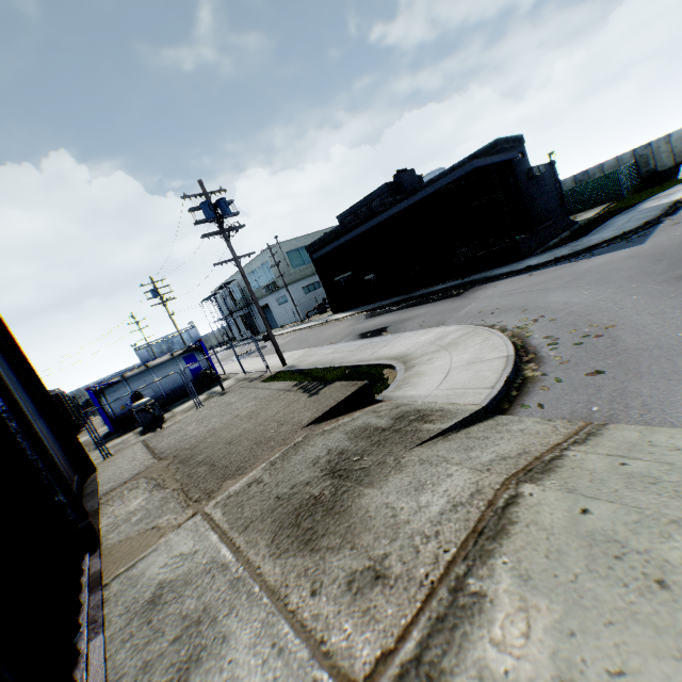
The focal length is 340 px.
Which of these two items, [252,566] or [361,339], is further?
[361,339]

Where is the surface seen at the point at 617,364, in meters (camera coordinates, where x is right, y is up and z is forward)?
(4.85, -0.42, 5.98)

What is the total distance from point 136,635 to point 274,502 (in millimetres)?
1948

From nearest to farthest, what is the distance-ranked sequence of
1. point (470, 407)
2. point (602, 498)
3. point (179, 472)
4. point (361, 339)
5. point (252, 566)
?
1. point (602, 498)
2. point (252, 566)
3. point (470, 407)
4. point (179, 472)
5. point (361, 339)

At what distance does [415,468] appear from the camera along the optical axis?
4.35m

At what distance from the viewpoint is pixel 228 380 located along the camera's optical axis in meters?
21.1

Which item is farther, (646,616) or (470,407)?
(470,407)

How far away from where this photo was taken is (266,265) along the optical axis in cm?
4441

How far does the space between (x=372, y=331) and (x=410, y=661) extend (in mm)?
16197

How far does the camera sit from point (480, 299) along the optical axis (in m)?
15.1

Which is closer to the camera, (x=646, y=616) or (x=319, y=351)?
(x=646, y=616)

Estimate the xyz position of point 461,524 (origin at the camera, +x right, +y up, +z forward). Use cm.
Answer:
(115, -174, 323)

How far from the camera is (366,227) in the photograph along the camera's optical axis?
80.9 ft

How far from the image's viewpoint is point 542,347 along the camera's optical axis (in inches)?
309

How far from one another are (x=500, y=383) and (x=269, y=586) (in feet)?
17.3

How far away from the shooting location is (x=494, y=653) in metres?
2.19

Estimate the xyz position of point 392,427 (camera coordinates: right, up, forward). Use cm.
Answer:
(91, -153, 600)

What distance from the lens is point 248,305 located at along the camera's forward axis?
51281mm

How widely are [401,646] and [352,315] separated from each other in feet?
86.0

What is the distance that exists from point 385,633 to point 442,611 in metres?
0.47

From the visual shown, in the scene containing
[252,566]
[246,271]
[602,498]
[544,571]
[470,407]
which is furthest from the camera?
[246,271]

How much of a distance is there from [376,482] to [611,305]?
8.08 m

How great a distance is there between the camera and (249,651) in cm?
289
